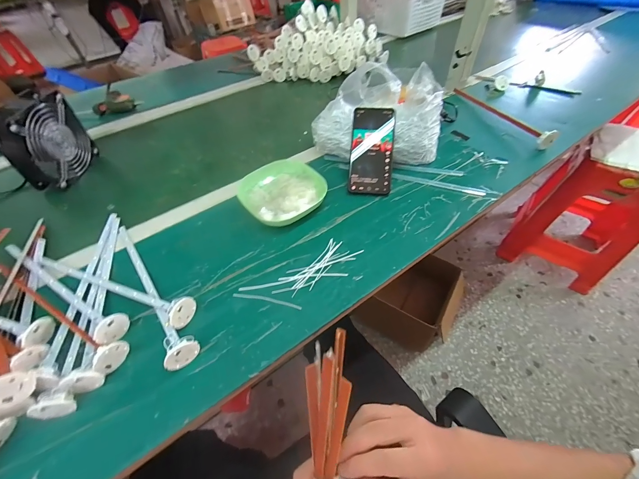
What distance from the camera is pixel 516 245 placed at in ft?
4.18

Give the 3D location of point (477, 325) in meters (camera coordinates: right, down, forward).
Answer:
(0.629, 0.343, 1.093)

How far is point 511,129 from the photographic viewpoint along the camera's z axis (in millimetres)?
614

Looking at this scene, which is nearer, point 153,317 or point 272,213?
point 153,317

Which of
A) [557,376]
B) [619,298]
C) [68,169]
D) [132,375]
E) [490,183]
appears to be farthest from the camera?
[619,298]

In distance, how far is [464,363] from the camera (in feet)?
3.31

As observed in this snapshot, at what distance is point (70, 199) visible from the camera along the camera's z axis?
57.6cm

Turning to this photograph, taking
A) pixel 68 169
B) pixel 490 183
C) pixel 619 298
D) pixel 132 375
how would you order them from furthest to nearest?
1. pixel 619 298
2. pixel 68 169
3. pixel 490 183
4. pixel 132 375

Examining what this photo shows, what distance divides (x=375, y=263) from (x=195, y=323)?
0.26 meters

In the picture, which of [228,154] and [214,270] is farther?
[228,154]

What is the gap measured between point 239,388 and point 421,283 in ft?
3.26

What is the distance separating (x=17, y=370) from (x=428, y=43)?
161.8 cm

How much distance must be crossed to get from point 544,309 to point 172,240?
4.459ft

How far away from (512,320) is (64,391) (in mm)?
1336

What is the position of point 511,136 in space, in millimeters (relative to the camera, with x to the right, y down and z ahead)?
(429, -230, 613)

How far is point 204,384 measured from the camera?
0.32m

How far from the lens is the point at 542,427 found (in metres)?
0.88

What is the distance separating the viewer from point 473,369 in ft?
3.28

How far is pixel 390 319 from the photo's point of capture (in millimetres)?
1043

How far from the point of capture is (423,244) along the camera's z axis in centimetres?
43.1

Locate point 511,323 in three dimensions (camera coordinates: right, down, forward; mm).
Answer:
(767, 335, 1095)

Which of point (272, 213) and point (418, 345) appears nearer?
point (272, 213)

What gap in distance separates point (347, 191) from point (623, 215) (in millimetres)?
1236
